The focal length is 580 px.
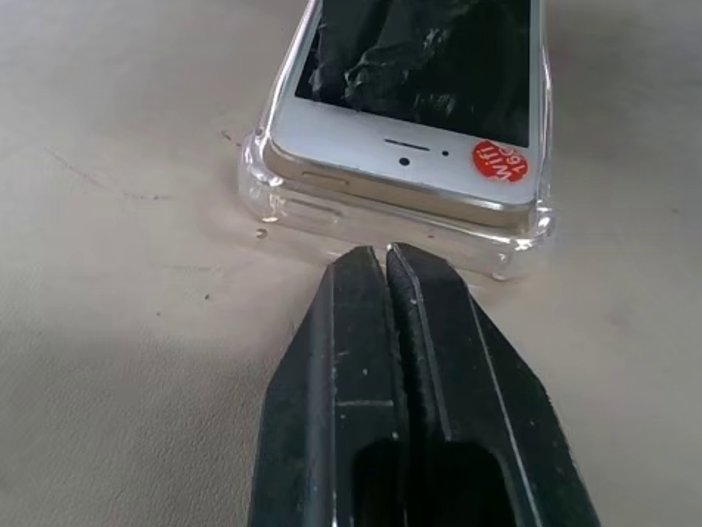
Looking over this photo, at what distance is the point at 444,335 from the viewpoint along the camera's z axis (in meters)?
0.067

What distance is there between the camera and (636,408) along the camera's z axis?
0.321 feet

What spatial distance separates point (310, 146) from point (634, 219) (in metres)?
0.071

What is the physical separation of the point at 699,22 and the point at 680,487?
147 mm

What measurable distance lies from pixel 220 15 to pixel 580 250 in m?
0.103

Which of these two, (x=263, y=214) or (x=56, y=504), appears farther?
(x=263, y=214)

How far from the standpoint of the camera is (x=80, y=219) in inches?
4.12

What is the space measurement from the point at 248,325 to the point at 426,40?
0.209 ft

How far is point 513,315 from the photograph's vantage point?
0.110 metres

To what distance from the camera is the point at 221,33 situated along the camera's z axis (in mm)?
140

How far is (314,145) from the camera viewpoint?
104 mm

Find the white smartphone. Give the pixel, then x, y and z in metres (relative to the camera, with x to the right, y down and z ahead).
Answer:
(406, 157), at (0.010, -0.020, 0.107)

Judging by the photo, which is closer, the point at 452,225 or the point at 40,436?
the point at 40,436

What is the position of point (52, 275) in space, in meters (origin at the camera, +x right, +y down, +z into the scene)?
(-0.051, 0.002, 0.097)

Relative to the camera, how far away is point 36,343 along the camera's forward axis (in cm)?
9.0

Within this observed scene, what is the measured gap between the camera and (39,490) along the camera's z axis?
0.257ft

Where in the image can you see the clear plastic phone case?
[279,194]

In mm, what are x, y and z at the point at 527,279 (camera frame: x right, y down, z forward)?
(34, 3, 115)
